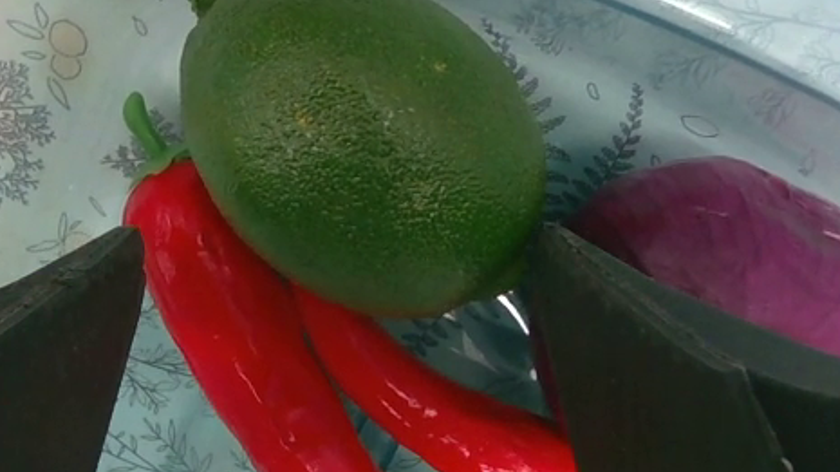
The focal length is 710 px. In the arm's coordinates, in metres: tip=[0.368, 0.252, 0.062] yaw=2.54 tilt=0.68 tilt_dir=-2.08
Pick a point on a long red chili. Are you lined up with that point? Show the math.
Long red chili: pixel (485, 443)
Where the gripper would land if it went straight down: (337, 243)
Error right in the image: about 0.035 m
Error up in the image: about -0.054 m
Image right, in the arm's axes = (cos(yaw), sin(yaw)) = (cos(2.54), sin(2.54)) = (-0.824, 0.566)
Image up, in the arm's axes = (-sin(yaw), cos(yaw)) = (-0.566, -0.824)
Move = error right * image right + error up * image up = 0.035 * (-0.824, 0.566) + (-0.054) * (-0.566, -0.824) = (0.002, 0.064) m
Goal = tip + move = (0.368, 0.252) + (0.002, 0.064) = (0.370, 0.316) m
Length of the move = sqrt(0.002^2 + 0.064^2) = 0.064 m
Lined up (within 0.02 m)? 0.064 >= 0.02, so no
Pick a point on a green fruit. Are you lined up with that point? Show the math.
Green fruit: pixel (365, 143)
Where the gripper would land if it went straight down: (337, 243)
Error right in the image: about 0.007 m
Error up in the image: about 0.025 m
Image right, in the arm's axes = (cos(yaw), sin(yaw)) = (cos(2.54), sin(2.54)) = (-0.824, 0.566)
Image up, in the arm's axes = (-sin(yaw), cos(yaw)) = (-0.566, -0.824)
Move = error right * image right + error up * image up = 0.007 * (-0.824, 0.566) + 0.025 * (-0.566, -0.824) = (-0.020, -0.017) m
Goal = tip + move = (0.368, 0.252) + (-0.020, -0.017) = (0.348, 0.235) m
Length of the move = sqrt((-0.020)^2 + (-0.017)^2) = 0.026 m
Lined up (within 0.02 m)? 0.026 >= 0.02, so no
